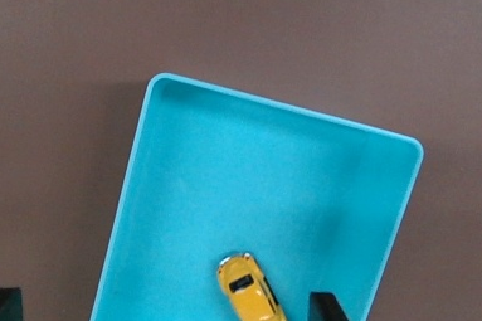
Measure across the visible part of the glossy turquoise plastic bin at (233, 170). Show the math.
Physical span ≈ 26.6 cm
Opposite edges: (111, 238), (370, 303)
Apparent span = √((370 - 111)² + (303 - 238)²) = 267 px
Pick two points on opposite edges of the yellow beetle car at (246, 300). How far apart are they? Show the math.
Physical span ≈ 4.3 cm
Opposite edges: (233, 308), (270, 288)
Apparent span = √((270 - 233)² + (308 - 288)²) = 42 px
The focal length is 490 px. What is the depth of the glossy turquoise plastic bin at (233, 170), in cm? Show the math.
Distance = focal length × physical span / apparent span = 490 × 26.6 / 267 = 48.8 cm
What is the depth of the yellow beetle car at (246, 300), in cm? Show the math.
Distance = focal length × physical span / apparent span = 490 × 4.3 / 42 = 50.2 cm
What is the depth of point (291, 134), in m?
0.509
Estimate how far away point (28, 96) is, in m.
0.496
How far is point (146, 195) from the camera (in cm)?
51.5
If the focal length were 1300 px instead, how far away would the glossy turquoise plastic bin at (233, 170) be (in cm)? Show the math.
Distance = focal length × physical span / apparent span = 1300 × 26.6 / 267 = 129.5 cm
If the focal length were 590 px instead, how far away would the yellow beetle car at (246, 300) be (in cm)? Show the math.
Distance = focal length × physical span / apparent span = 590 × 4.3 / 42 = 60.4 cm
